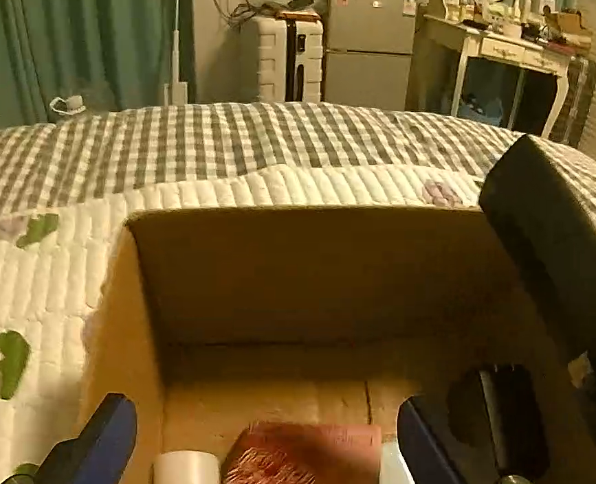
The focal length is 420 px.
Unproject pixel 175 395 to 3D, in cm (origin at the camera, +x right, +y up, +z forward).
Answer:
(-6.8, -8.5, 21.8)

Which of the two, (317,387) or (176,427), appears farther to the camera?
(317,387)

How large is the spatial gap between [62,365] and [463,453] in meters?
0.229

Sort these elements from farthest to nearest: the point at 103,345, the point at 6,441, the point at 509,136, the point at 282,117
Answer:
the point at 509,136, the point at 282,117, the point at 6,441, the point at 103,345

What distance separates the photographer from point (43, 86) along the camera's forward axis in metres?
1.744

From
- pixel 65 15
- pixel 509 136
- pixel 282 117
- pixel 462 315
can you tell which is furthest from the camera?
pixel 65 15

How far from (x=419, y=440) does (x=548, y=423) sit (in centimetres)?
14.5

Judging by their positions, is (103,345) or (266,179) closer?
(103,345)

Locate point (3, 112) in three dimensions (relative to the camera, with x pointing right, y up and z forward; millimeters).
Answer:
(-1319, 639, 1532)

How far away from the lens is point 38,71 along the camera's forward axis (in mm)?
1692

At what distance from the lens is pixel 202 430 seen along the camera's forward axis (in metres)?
0.205

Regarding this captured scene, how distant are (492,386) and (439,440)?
0.442ft

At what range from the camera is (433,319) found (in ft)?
0.800

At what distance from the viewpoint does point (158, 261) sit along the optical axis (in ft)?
0.593

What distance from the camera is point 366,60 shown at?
171.0cm

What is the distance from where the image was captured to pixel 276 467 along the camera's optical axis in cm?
16.8

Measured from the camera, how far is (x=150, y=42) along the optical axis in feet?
5.946

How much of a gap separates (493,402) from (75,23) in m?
2.194

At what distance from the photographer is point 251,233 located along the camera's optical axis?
17.8cm

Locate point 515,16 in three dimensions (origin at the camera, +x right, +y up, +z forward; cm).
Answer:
(118.3, 124.1, 182.7)

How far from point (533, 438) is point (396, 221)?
0.136 m

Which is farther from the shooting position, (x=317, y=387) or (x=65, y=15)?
(x=65, y=15)

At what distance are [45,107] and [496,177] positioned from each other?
7.339ft
